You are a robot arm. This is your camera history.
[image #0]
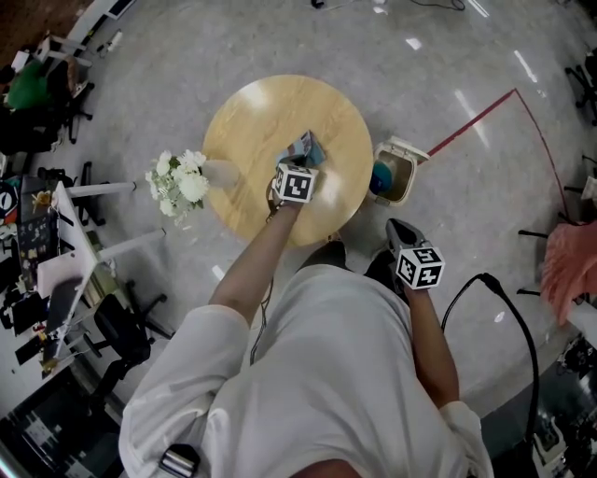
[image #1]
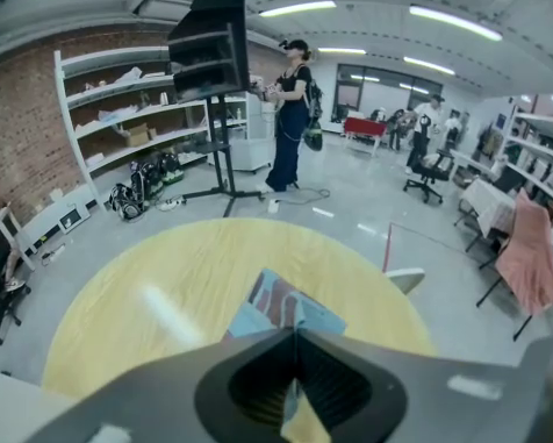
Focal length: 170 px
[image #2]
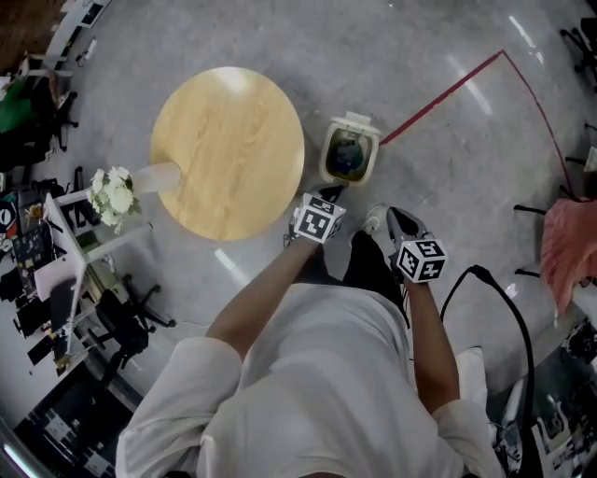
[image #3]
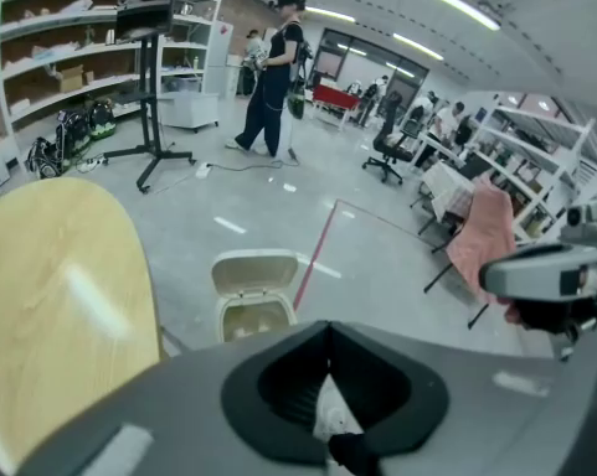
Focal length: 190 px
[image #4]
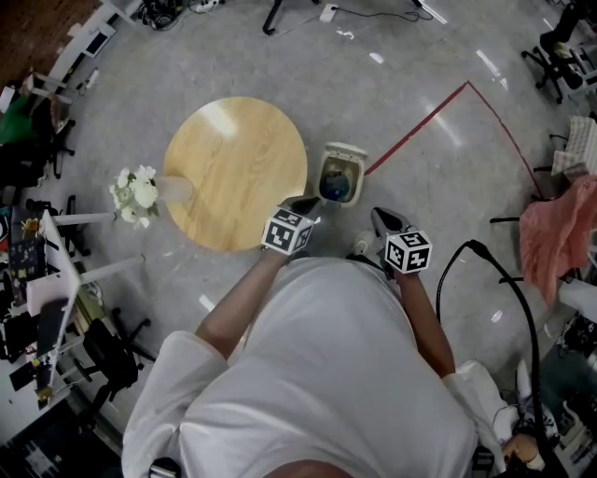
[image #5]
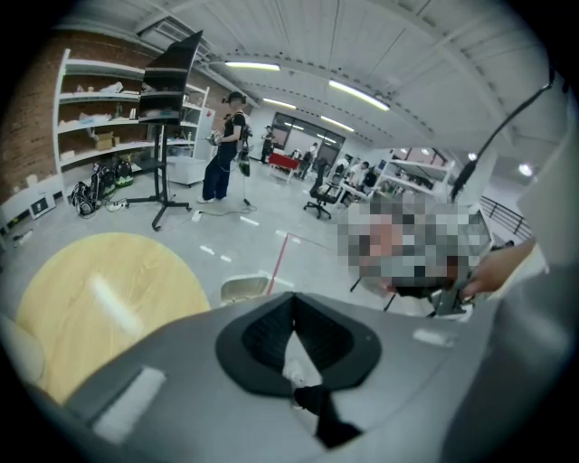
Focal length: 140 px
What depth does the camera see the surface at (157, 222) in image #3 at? The camera is 1.05 m from the surface at (157, 222) in image #3.
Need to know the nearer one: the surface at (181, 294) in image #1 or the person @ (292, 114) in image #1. It looks like the surface at (181, 294) in image #1 is nearer.
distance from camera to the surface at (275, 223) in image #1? 0.36 m from the camera.
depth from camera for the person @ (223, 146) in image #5 Around 1.51 m.
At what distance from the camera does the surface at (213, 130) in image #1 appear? The surface at (213, 130) in image #1 sits about 1.51 m away.
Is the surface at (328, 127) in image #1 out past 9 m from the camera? Nope.
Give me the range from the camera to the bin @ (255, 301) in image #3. About 0.53 m.
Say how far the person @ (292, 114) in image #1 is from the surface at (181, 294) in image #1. Straight line: 1.76 m.
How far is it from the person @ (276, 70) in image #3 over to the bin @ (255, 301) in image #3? ~1.77 m
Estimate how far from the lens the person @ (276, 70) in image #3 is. The depth is 1.27 m.
